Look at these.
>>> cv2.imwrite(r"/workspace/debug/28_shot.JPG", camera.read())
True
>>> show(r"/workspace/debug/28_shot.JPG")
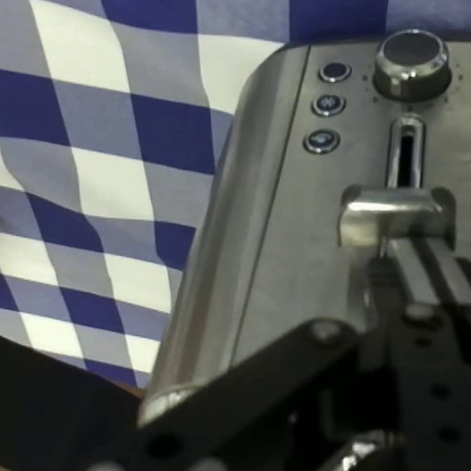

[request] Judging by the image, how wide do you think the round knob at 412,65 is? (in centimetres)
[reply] 2.4
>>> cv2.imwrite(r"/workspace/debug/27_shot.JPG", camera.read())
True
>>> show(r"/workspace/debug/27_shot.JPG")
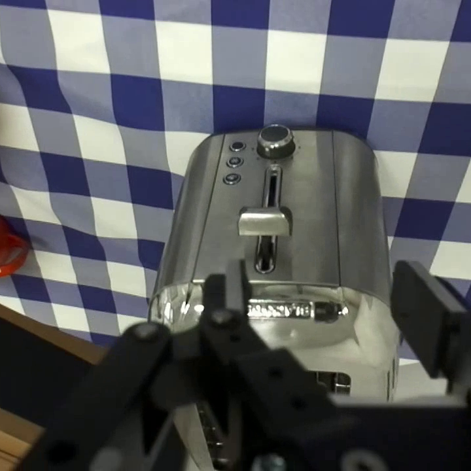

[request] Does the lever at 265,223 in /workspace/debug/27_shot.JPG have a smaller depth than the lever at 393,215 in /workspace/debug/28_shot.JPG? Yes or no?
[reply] No.
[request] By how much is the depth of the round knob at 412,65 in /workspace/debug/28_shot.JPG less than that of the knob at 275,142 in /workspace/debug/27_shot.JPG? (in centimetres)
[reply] 10.5
